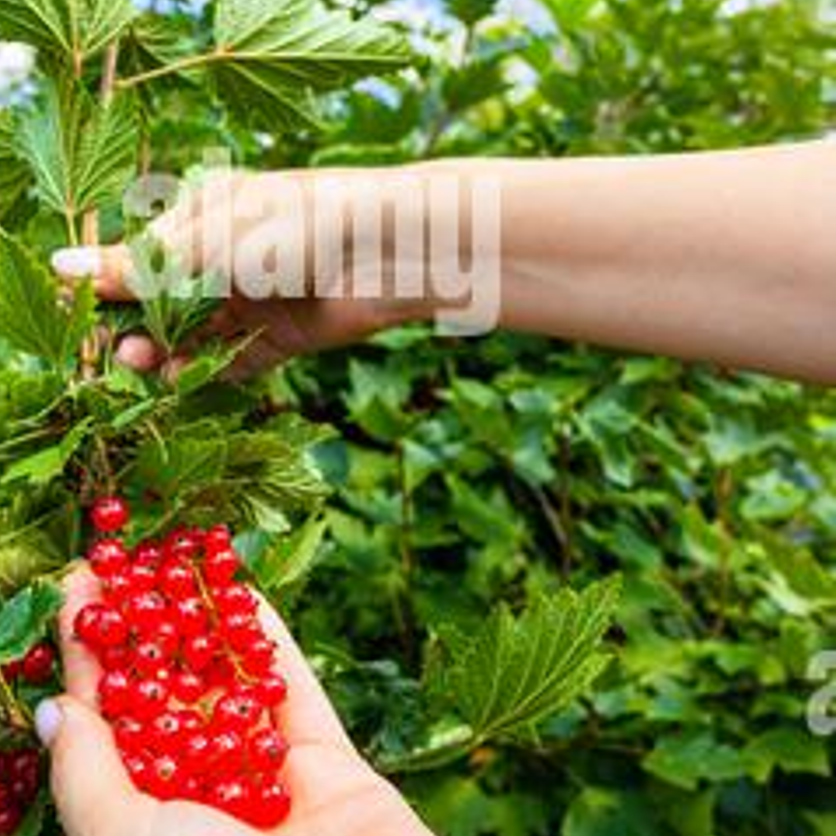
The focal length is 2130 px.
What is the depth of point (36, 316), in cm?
58.3
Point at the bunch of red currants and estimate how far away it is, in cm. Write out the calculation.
Pixel: (187, 669)
Edges: (120, 498), (250, 823)
Size in pixels = sqrt((250 - 120)^2 + (823 - 498)^2) = 350 px
Actual size ≈ 9.6 cm
Distance from the camera = focal length * actual size / size in pixels = 2130 * 9.6 / 350 = 58.4 cm
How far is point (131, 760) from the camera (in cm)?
57.5
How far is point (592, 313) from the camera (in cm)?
79.0
